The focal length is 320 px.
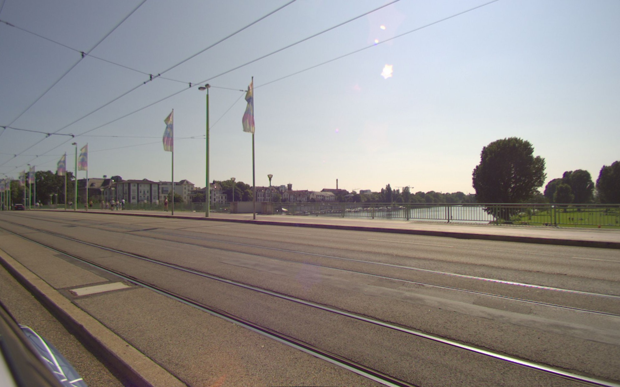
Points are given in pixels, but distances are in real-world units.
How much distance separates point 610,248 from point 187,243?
44.6 feet

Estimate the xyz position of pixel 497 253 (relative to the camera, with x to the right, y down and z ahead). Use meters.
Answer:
(5.28, 1.64, 8.82)

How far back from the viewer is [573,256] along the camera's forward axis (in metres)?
8.39

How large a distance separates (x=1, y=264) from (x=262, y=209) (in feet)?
70.7

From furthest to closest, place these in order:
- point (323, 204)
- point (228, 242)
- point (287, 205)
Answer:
point (287, 205), point (323, 204), point (228, 242)

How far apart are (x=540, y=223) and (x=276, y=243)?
44.6ft

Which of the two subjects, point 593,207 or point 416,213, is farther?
point 416,213

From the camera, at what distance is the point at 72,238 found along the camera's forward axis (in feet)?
41.0

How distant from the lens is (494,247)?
10.4 metres

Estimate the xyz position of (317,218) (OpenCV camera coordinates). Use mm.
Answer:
(917, 1876, 24216)

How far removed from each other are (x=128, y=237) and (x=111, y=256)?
15.8 ft

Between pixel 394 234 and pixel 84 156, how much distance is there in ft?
164

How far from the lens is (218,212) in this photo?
33479mm

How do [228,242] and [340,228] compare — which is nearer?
[228,242]

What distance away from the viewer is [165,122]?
98.6 feet

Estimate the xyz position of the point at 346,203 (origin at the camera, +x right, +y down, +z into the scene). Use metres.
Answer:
(2.97, 0.81, 23.07)

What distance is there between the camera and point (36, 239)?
12.4 meters

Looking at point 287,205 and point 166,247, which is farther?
point 287,205

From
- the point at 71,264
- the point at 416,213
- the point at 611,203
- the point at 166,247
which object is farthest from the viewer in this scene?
the point at 416,213

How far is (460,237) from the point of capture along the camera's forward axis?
13115 mm

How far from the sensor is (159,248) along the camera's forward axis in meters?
9.44

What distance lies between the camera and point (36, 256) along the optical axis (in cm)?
819

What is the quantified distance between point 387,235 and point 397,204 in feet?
23.5
